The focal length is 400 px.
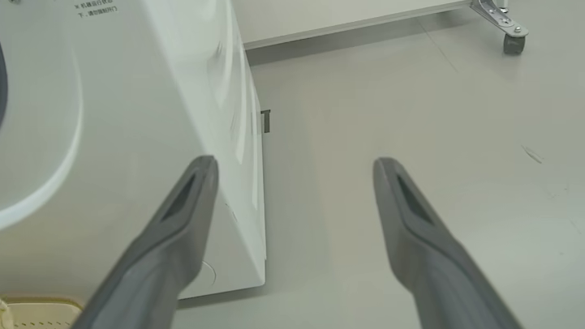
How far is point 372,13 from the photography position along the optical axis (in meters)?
1.005

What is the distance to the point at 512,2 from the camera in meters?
1.124

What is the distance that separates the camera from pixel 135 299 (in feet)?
0.224

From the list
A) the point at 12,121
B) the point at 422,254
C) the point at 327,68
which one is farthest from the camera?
the point at 327,68

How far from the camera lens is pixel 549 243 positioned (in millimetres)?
572

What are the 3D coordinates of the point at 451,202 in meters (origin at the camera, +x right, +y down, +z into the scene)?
(0.253, 0.060, 0.650)

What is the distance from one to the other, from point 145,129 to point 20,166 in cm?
15.3

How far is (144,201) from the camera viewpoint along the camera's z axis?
41.8 centimetres

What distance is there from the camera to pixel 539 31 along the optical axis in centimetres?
98.7

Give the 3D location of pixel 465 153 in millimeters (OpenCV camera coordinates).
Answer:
(309, -20, 725)

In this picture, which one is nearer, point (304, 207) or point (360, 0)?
point (304, 207)

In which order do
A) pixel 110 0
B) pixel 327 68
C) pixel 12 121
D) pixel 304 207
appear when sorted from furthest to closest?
pixel 327 68
pixel 304 207
pixel 12 121
pixel 110 0

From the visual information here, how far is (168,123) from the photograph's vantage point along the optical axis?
1.159 ft

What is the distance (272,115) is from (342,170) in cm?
25.0

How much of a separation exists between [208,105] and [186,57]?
0.217 feet

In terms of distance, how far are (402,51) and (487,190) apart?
0.496 m

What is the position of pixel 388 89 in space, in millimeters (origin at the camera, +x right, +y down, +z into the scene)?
(218, -171, 908)

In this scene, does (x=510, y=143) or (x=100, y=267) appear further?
(x=510, y=143)

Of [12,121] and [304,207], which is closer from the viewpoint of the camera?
[12,121]

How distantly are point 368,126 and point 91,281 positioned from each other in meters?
0.567

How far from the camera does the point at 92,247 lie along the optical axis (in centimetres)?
46.1

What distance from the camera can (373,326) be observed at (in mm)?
527

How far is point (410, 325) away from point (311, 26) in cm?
74.5
